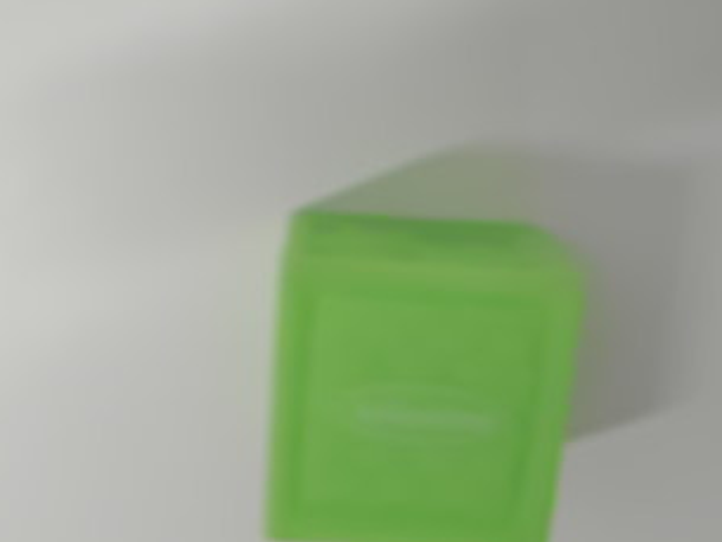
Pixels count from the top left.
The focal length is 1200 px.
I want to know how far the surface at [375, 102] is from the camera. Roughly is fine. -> Maybe 25 cm.
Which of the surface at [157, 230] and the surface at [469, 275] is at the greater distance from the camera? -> It's the surface at [157, 230].
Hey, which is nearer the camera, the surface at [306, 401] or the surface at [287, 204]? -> The closer one is the surface at [306, 401].
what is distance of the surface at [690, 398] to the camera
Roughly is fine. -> 27 cm, roughly.
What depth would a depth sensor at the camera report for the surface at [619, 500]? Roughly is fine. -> Maybe 27 cm.
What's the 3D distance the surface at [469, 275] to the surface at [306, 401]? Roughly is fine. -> Straight line: 4 cm.
